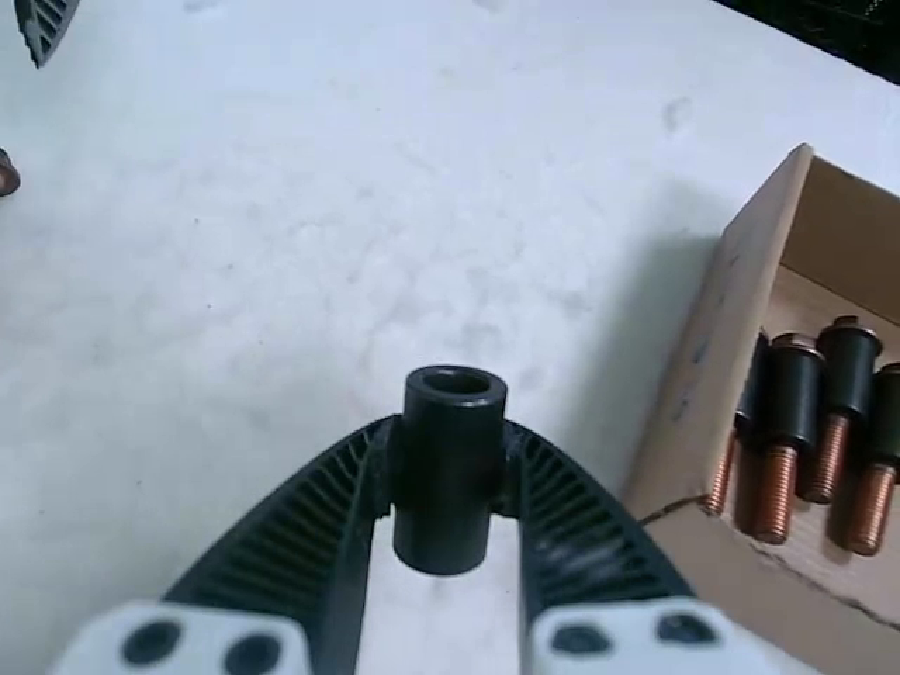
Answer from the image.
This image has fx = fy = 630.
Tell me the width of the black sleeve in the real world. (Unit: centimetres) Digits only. 2.0
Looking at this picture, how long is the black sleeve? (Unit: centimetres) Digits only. 4.2
